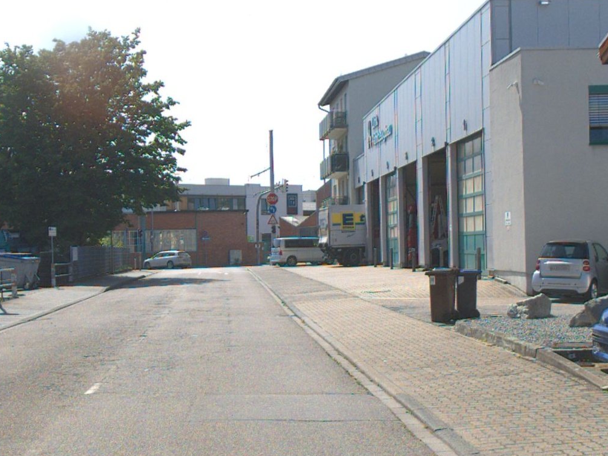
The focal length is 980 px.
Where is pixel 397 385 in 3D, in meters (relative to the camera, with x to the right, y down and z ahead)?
(1.02, 1.65, 10.72)

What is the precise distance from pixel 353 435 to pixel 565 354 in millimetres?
4211

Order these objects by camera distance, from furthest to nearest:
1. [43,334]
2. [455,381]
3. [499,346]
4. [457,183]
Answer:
[457,183] > [43,334] > [499,346] > [455,381]

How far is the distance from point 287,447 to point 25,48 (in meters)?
44.4

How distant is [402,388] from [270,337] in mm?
6422

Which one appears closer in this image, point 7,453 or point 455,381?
point 7,453

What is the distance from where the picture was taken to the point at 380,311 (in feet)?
66.6

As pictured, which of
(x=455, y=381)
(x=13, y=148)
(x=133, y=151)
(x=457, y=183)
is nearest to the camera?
(x=455, y=381)

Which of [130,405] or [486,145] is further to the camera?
[486,145]

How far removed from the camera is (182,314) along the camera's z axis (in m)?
22.6

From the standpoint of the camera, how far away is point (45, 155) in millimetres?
47644

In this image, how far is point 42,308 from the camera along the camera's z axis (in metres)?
27.0

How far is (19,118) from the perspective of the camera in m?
48.2

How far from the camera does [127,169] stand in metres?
49.1

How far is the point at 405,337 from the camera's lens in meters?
15.3

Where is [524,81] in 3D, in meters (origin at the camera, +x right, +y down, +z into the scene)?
(6.33, -3.99, 28.59)

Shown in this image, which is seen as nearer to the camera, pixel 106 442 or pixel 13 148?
pixel 106 442

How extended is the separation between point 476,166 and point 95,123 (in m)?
22.3

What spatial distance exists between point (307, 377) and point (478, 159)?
78.9 feet

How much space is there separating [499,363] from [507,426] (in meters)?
3.80

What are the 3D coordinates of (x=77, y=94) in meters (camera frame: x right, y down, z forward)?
(-11.77, -6.64, 50.38)

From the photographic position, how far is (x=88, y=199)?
48245 millimetres

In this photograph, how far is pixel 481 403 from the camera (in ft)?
30.6
